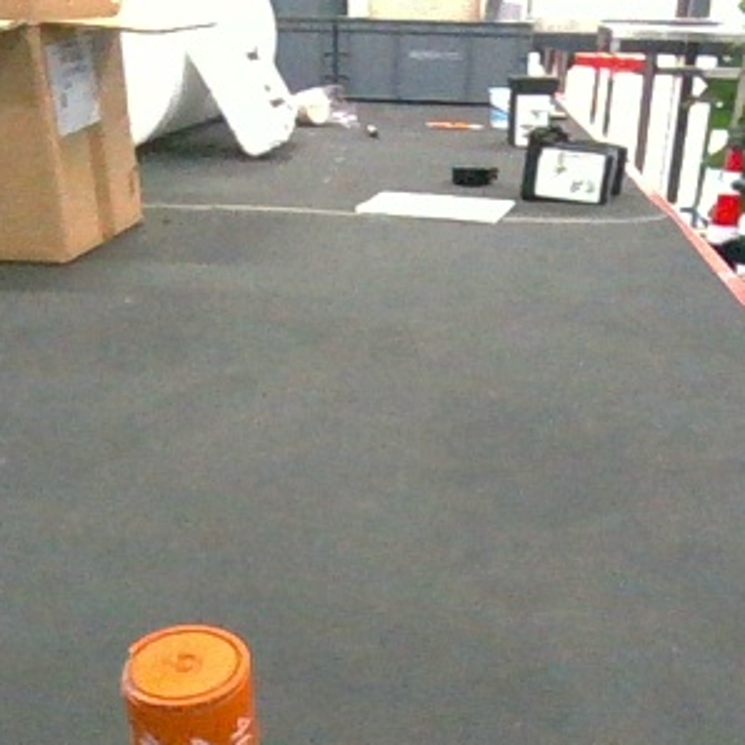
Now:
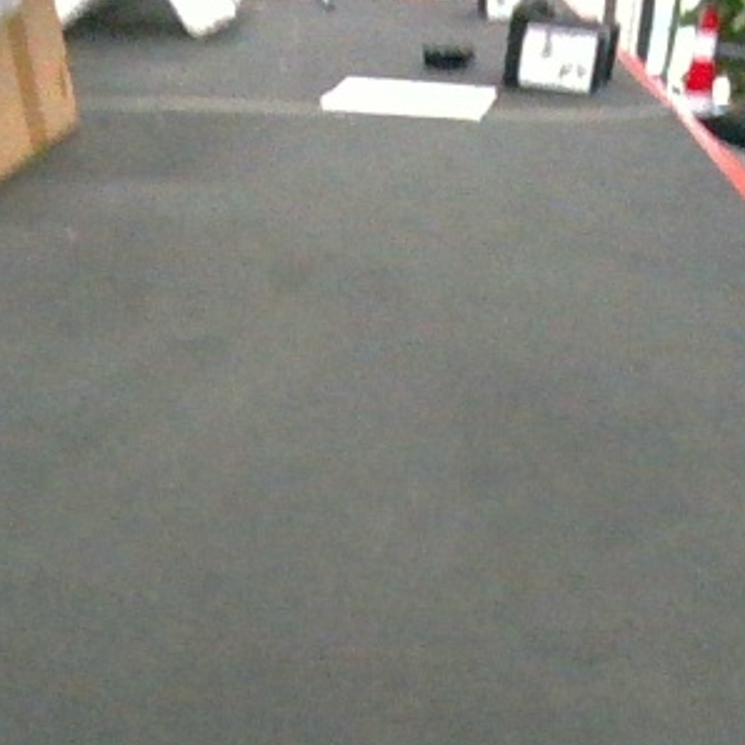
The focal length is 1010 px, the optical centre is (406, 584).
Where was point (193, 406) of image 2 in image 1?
[220, 422]
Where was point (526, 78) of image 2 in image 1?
[541, 192]
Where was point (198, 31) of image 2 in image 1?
[255, 152]
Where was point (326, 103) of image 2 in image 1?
[361, 209]
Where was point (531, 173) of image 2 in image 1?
[536, 263]
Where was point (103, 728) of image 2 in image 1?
[123, 630]
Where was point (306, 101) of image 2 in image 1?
[344, 207]
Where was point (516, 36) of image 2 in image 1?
[532, 156]
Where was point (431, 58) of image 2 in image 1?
[458, 176]
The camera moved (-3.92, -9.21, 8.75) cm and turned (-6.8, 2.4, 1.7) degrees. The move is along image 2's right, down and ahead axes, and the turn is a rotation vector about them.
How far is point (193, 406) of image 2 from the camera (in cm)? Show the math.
Same point in image 1: (220, 422)
Lens distortion: small
With the camera's turn undone = (220, 422) rotated by (6.8, -2.4, -1.7) degrees = (164, 301)
Shift in y = 301 − 406 = -105 px
Pixels from centre = 301 − 584 = -283 px
Depth = (focal length × move down − pixels from centre × move ahead) ÷ shift = (1010 × (-9.21) − (-283) × 8.75) ÷ (-105) = (-9302.1 − (-2476.25)) ÷ (-105) = -6825.85 ÷ (-105) = 65.0 cm
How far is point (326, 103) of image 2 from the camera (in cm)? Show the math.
Same point in image 1: (361, 209)
Lens distortion: small
With the camera's turn undone = (361, 209) rotated by (6.8, -2.4, -1.7) degrees = (301, 66)
Shift in y = 66 − 103 = -37 px
Pixels from centre = 66 − 584 = -518 px
Depth = (focal length × move down − pixels from centre × move ahead) ÷ shift = (1010 × (-9.21) − (-518) × 8.75) ÷ (-37) = (-9302.1 − (-4532.5)) ÷ (-37) = -4769.6 ÷ (-37) = 128.9 cm
